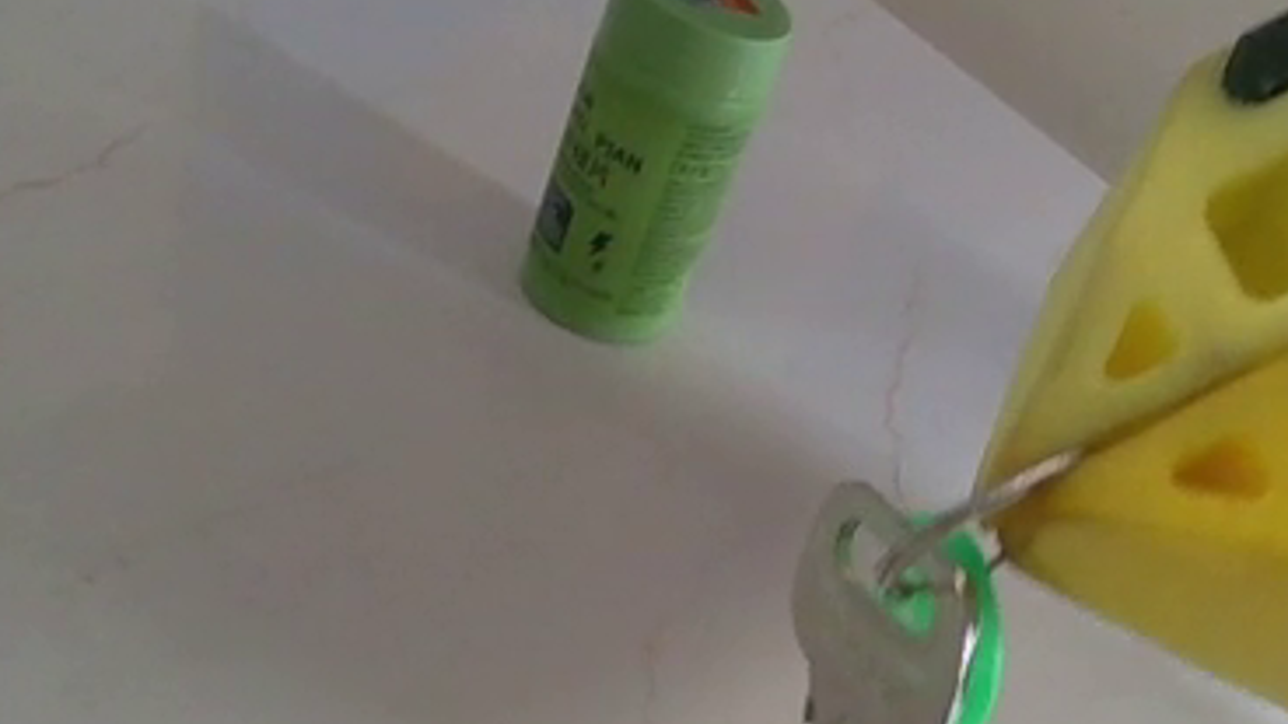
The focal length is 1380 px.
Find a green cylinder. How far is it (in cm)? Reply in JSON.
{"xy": [684, 64], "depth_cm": 36.1}
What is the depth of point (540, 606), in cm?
34.2
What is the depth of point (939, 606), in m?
0.112
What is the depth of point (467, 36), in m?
0.514
